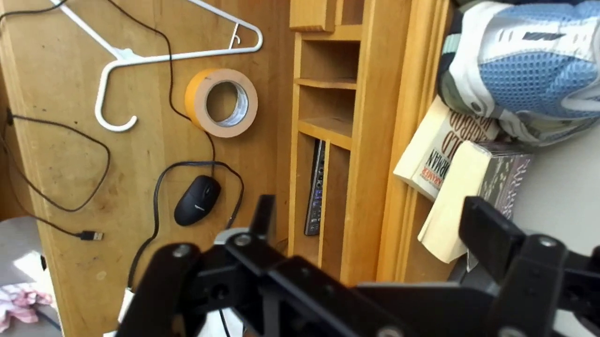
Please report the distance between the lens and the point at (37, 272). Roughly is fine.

1.22 m.

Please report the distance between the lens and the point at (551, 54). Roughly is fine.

0.21 m.

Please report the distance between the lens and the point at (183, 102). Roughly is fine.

0.60 m.

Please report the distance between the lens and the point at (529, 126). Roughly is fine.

0.32 m.

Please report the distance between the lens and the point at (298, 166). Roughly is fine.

0.58 m.

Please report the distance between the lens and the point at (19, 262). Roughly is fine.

1.17 m.

